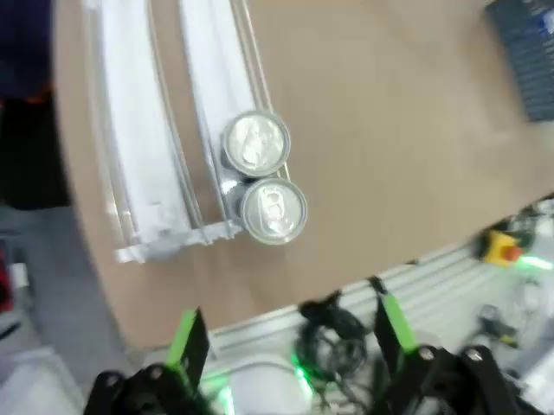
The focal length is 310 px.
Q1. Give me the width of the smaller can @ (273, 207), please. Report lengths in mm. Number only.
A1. 54

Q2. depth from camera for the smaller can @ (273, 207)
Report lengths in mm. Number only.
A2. 257

